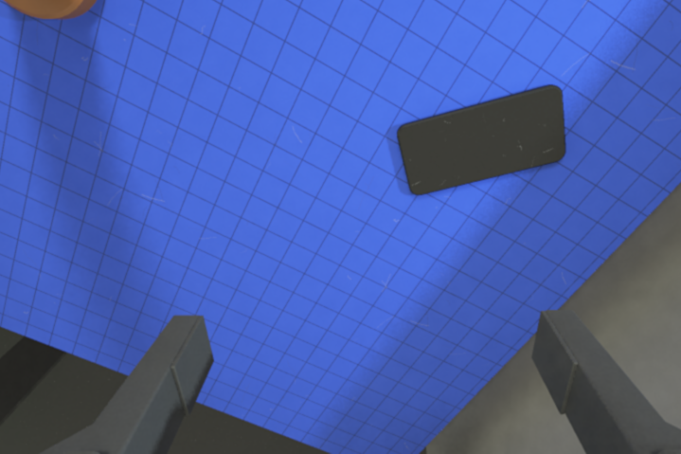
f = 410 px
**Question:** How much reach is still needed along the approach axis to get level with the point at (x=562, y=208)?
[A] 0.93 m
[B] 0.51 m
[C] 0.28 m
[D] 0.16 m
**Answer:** C

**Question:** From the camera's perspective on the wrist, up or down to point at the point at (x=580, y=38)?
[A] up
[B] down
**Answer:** A

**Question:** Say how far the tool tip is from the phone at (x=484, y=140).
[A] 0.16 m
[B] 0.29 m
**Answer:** B

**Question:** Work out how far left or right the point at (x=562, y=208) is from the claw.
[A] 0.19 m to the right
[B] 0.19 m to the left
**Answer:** A

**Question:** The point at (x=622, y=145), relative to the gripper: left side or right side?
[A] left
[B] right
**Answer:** B

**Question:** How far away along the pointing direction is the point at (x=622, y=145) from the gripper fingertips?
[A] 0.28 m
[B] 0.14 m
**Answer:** A

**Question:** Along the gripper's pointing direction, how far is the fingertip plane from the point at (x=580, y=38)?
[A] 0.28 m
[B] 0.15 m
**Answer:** A

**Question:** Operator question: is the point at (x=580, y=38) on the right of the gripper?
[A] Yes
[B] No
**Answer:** A

